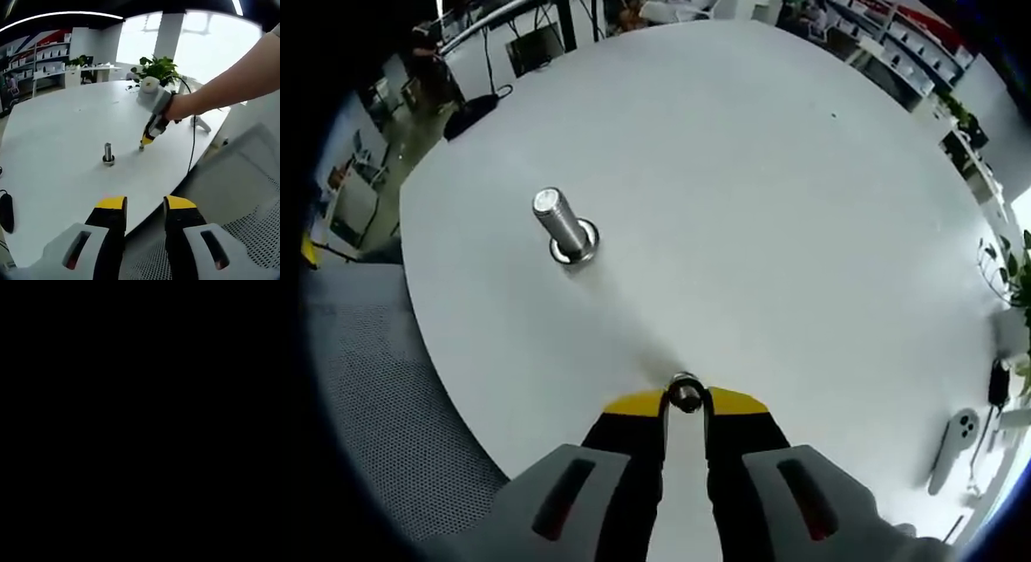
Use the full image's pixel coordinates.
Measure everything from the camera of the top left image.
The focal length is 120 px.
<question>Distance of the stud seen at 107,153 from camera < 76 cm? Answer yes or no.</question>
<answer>yes</answer>
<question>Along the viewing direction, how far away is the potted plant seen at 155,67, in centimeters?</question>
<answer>91.6 cm</answer>
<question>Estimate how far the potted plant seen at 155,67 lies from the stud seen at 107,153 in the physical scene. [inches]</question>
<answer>35.7 in</answer>
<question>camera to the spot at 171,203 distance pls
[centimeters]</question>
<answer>8.8 cm</answer>
